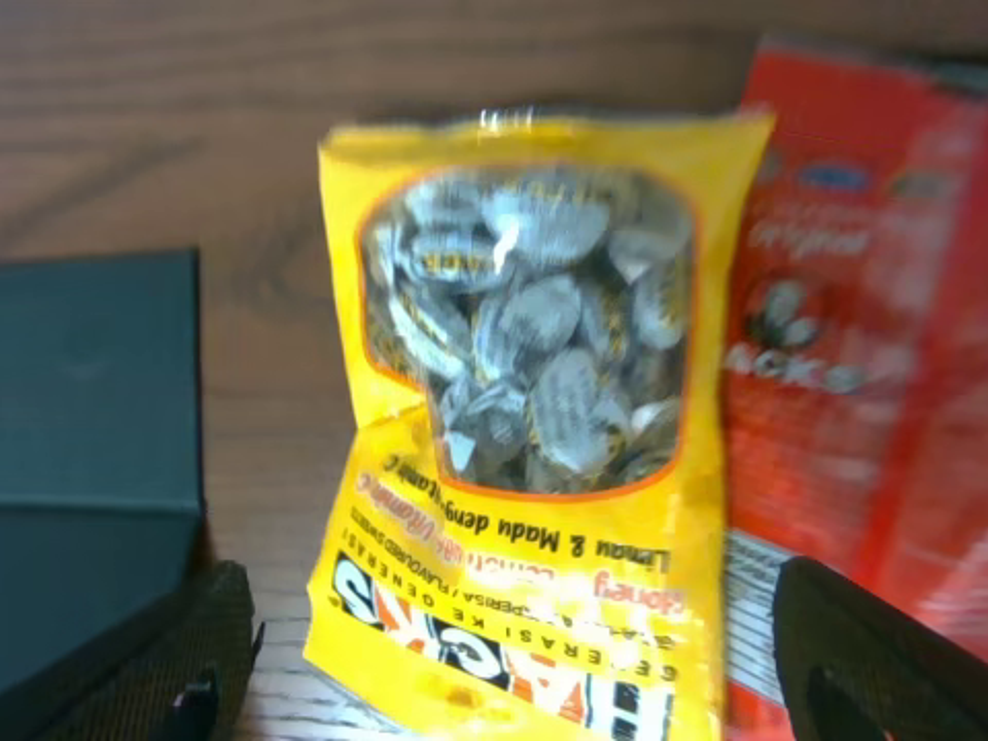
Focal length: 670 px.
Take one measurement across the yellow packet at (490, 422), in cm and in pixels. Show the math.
Physical size ≈ 8.7 cm
Edges: (356, 418), (716, 430)
Size in pixels = √((716 − 356)² + (430 − 418)²) = 360 px
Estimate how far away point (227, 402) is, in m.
0.200
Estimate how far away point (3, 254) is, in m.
0.216
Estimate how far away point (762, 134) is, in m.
0.144
